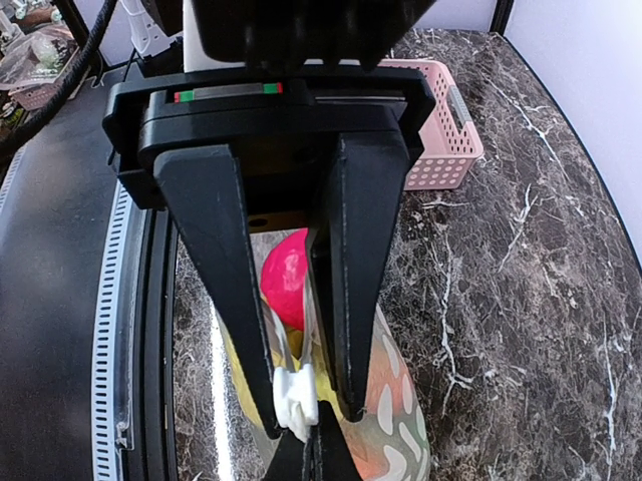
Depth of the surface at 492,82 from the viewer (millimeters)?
565

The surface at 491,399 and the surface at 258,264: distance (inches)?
13.1

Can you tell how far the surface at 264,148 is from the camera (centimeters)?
8.7

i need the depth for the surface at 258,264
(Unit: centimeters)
43.1

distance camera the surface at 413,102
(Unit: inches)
4.1

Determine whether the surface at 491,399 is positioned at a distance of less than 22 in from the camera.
yes

